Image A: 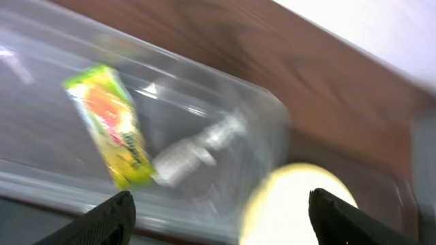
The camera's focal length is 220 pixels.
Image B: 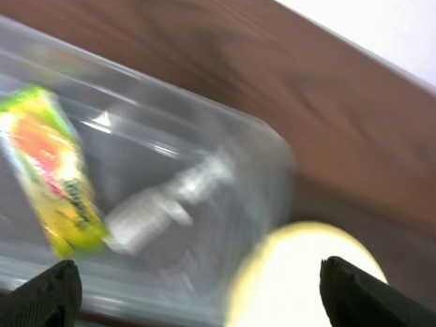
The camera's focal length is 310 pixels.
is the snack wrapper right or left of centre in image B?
left
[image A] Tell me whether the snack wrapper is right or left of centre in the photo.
left
